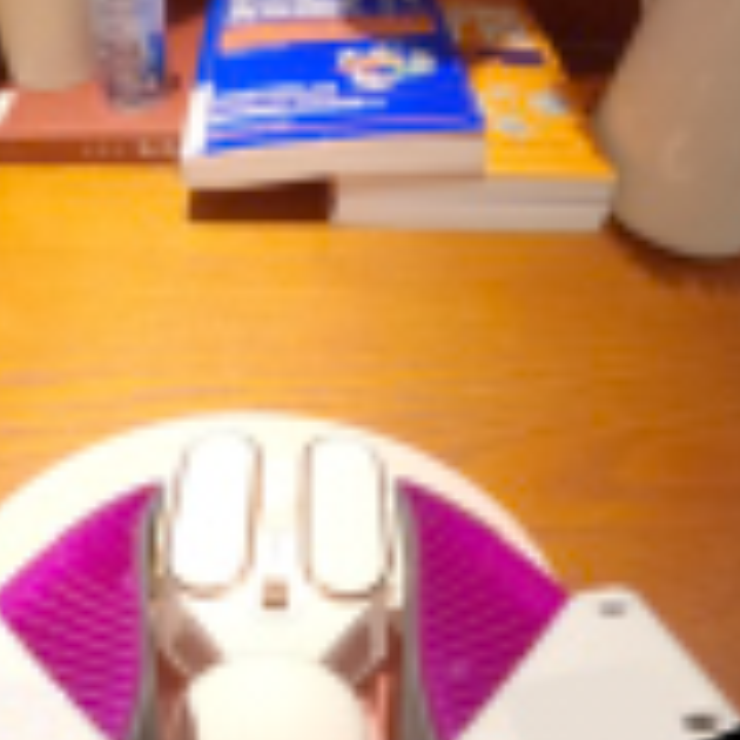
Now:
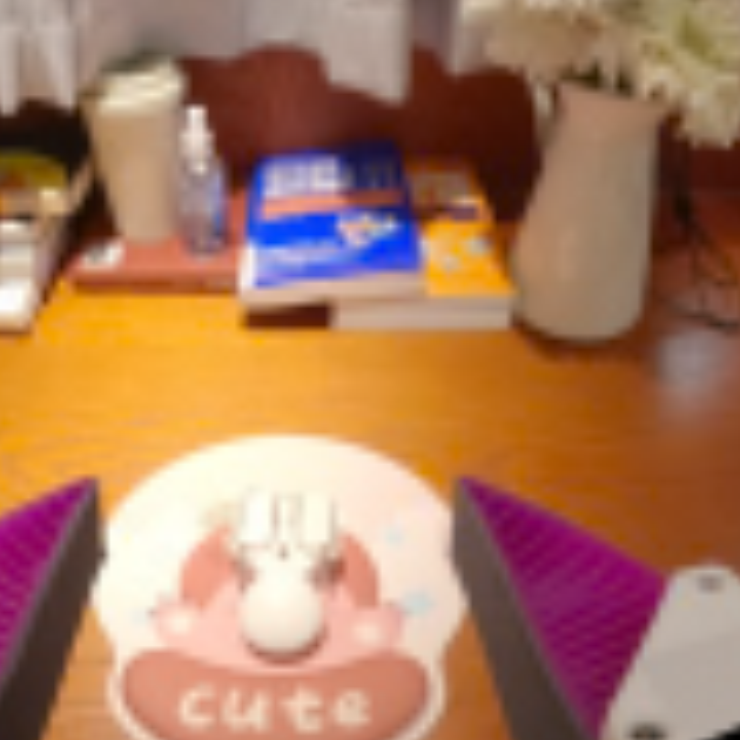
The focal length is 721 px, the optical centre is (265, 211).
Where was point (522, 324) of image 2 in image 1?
[620, 228]
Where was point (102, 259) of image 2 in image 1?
out of view
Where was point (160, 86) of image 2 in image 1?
out of view
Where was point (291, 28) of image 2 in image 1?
out of view
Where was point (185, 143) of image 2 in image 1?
out of view
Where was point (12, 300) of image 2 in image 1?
out of view
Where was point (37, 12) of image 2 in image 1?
out of view
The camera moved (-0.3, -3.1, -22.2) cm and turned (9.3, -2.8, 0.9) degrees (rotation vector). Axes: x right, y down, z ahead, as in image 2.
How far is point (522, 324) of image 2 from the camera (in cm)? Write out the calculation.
Match in image 1: (620, 228)
Lens distortion: too large to triangulate
Depth ≈ 57.4 cm
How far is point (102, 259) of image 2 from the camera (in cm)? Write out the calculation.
Match in image 1: out of view, so can't triangulate
Depth ≈ 64.5 cm
